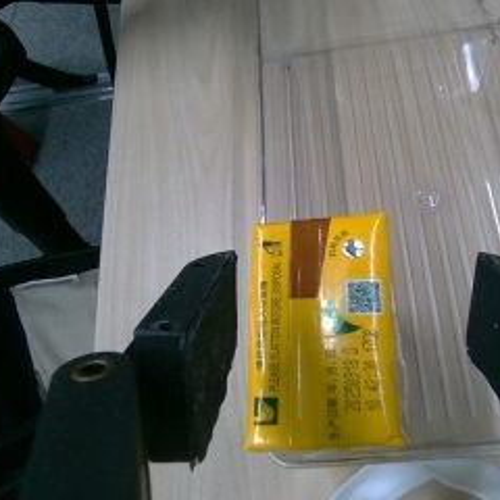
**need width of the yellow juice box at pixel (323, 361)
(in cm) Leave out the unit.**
4

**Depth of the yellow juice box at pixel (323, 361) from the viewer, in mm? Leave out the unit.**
116

